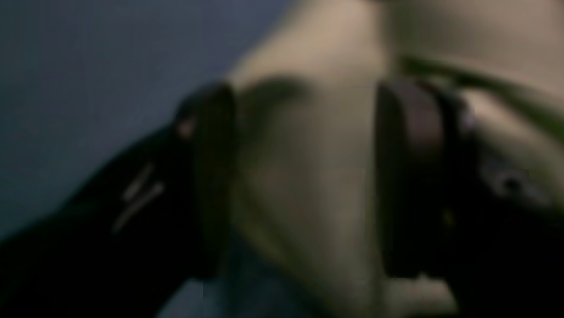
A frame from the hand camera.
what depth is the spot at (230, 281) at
About 16.5cm from the camera.
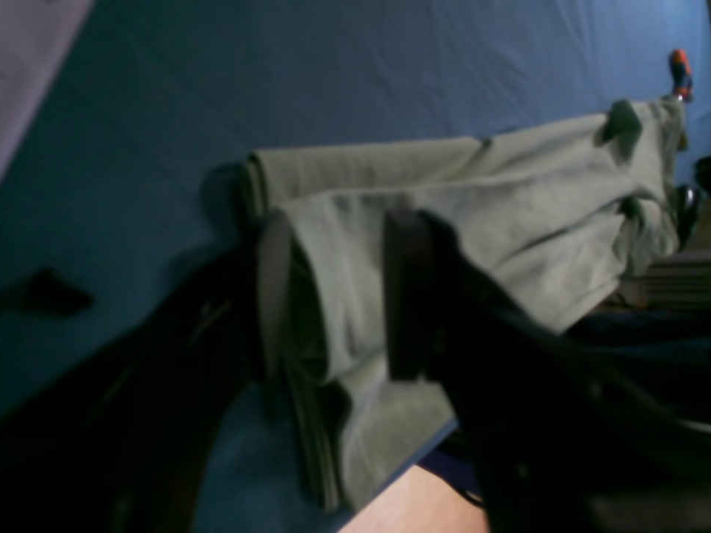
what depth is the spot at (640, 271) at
About 48.0cm from the camera.
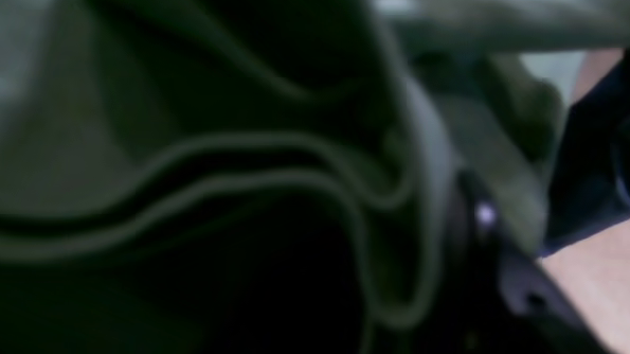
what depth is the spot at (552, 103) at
About 24.3cm from the camera.
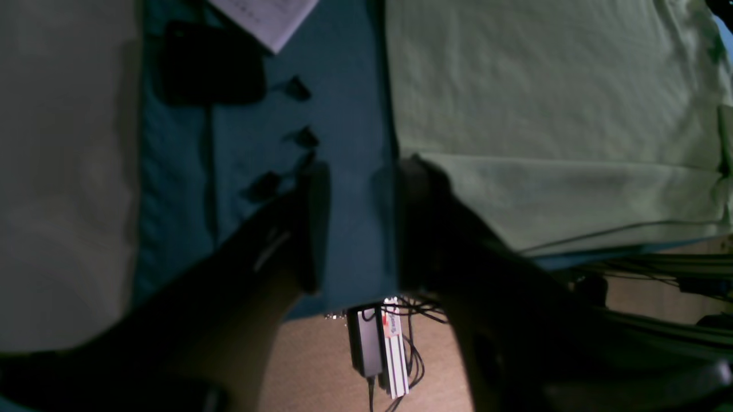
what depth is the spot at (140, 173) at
About 17.6cm from the camera.
